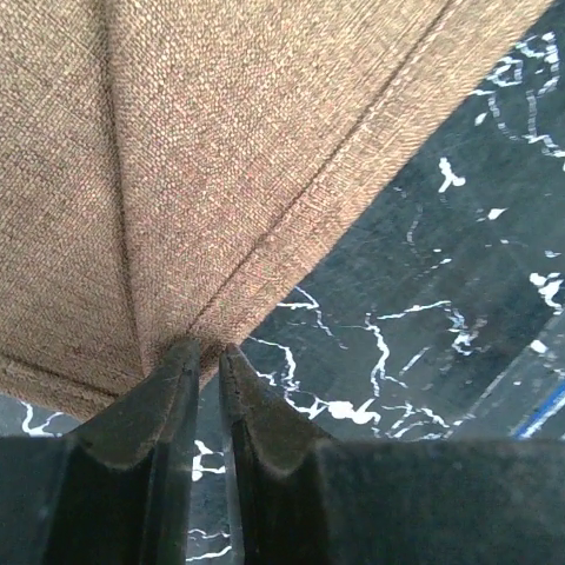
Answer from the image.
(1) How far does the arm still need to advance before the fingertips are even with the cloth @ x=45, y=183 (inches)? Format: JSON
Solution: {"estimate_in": 0.4}
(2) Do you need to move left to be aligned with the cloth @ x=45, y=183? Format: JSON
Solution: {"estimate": true}
